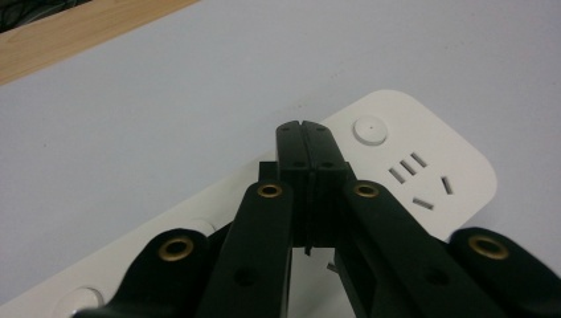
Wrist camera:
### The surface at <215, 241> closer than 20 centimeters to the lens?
yes

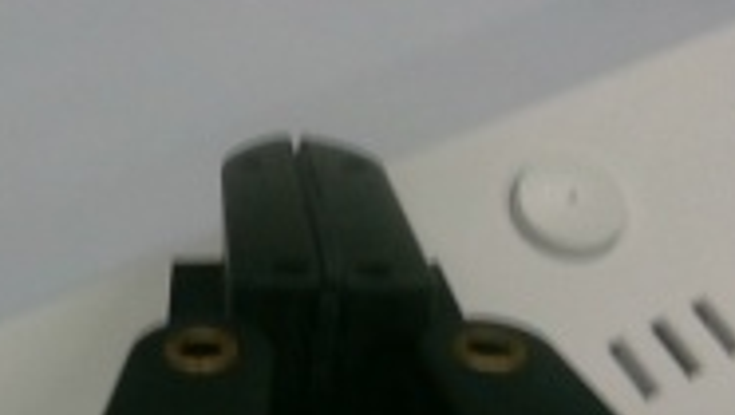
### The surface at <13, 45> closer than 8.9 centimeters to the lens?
no

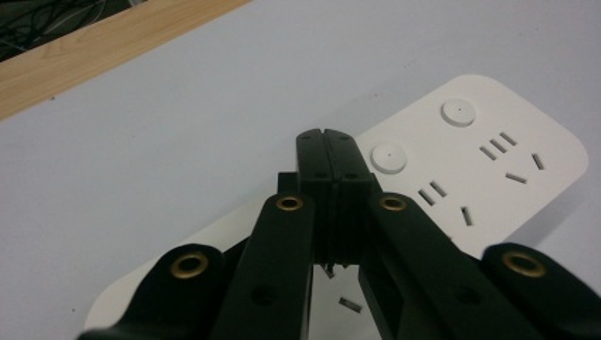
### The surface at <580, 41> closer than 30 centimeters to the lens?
yes

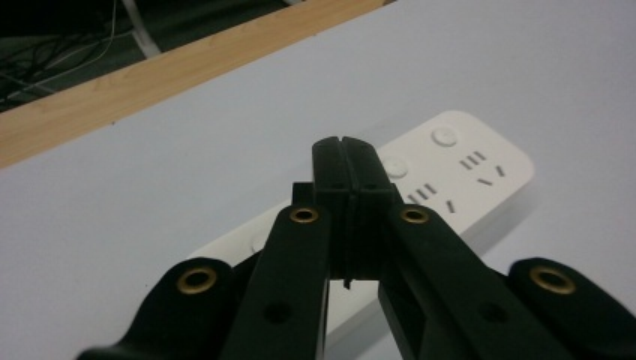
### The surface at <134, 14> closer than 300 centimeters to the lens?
yes

